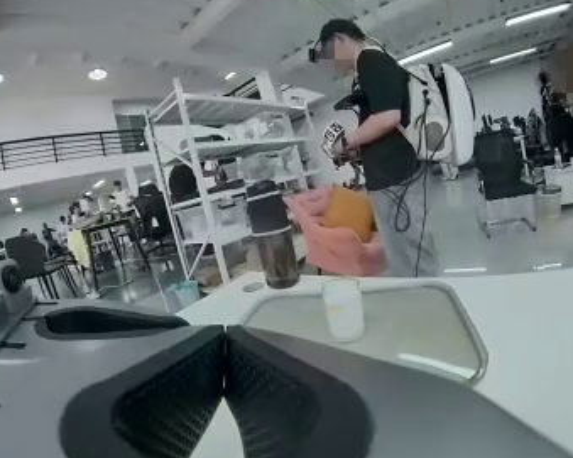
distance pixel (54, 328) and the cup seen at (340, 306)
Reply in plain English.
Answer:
It's about 32.7 cm.
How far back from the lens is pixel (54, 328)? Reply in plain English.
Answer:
Estimated at 11.7 cm.
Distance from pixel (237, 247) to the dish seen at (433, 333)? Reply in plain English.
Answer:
Close to 216.3 cm.
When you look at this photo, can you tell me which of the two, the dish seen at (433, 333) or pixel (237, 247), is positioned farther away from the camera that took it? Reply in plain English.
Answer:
Pixel (237, 247) is the more distant one.
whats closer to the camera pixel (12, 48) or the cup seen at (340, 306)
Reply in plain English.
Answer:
The cup seen at (340, 306), it seems.
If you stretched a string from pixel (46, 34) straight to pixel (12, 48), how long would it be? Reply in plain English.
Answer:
Close to 33.8 cm.
